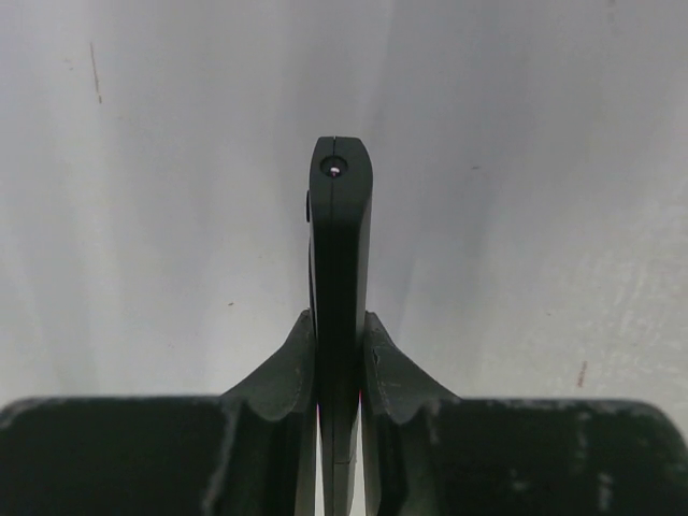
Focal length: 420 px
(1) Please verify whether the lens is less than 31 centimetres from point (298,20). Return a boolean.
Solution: true
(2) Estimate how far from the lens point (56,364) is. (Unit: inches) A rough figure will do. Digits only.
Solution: 12
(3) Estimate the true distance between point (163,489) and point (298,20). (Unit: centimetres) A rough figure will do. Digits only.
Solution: 15
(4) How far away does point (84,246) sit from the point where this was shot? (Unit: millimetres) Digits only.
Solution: 238
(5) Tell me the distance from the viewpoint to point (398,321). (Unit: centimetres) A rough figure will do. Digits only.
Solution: 17
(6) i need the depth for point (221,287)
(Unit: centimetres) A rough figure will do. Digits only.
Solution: 20
